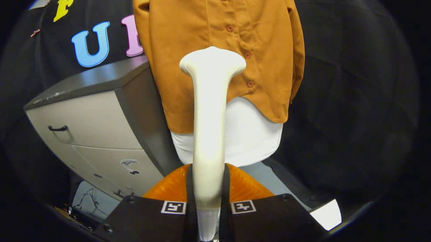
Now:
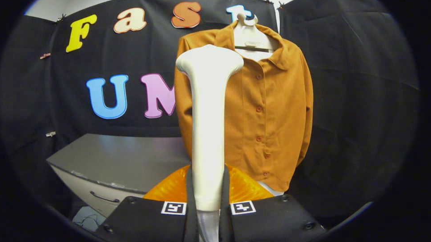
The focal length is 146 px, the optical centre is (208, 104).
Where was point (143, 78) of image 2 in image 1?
[124, 20]
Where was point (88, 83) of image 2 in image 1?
[73, 38]
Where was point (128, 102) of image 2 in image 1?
[110, 44]
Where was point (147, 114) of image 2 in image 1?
[128, 53]
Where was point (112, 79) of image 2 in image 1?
[94, 28]
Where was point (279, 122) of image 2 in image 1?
[252, 18]
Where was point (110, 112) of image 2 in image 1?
[93, 58]
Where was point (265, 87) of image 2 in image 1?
out of view
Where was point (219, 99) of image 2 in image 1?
moved
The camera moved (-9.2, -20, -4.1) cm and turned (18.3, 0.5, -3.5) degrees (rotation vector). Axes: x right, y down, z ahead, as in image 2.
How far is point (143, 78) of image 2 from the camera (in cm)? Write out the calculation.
Match in image 1: (124, 20)
Lens distortion: too large to triangulate
Depth by eye ≈ 85.6 cm
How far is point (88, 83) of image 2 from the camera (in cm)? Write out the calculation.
Match in image 1: (73, 38)
Lens distortion: too large to triangulate
Depth by eye ≈ 73.9 cm
